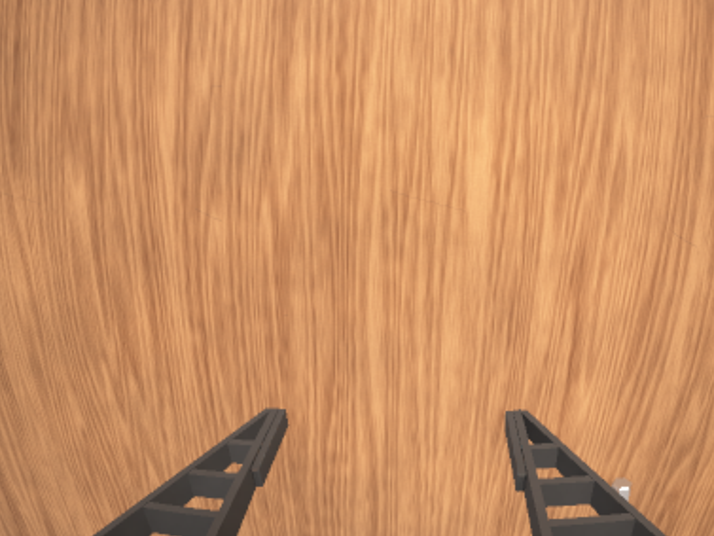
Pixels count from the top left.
### How much distance separates the camera from the spot at column 201, row 48? Use a full sentence.
The scene depth at the spot at column 201, row 48 is 18.7 centimetres.

### How much distance separates the camera from the spot at column 582, row 321? Use a full sentence.
The scene depth at the spot at column 582, row 321 is 19.5 centimetres.

### How much distance separates the camera from the spot at column 38, row 203? Use a full sentence.
The scene depth at the spot at column 38, row 203 is 21.6 centimetres.

### How much distance separates the camera from the spot at column 684, row 463? Use a full sentence.
The scene depth at the spot at column 684, row 463 is 20.6 centimetres.

### How much distance separates the camera from the spot at column 434, row 233? Use a full sentence.
The scene depth at the spot at column 434, row 233 is 19.4 centimetres.

### How much distance separates the camera from the spot at column 625, row 42? Use a full sentence.
The scene depth at the spot at column 625, row 42 is 16.4 centimetres.

